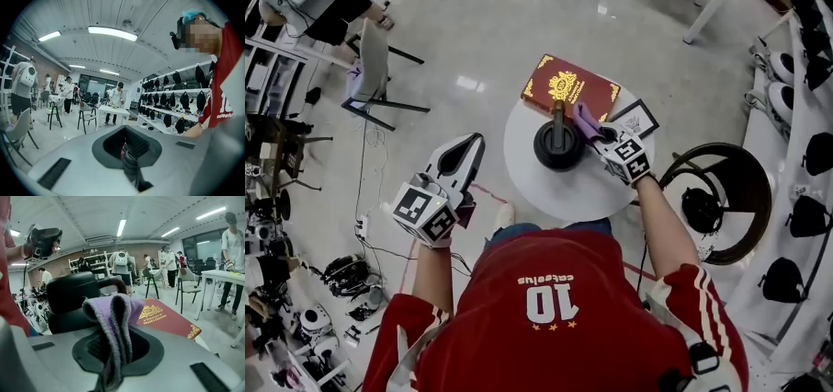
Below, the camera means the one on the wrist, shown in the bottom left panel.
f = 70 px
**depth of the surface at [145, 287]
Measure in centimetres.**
302.0 centimetres

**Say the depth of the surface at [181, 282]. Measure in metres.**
1.026 metres

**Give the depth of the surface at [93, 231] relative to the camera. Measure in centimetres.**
244.4 centimetres

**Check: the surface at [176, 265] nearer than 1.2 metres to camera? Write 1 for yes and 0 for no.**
0

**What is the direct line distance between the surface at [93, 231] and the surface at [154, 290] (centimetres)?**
367.2 centimetres

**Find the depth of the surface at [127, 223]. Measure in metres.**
2.303 metres

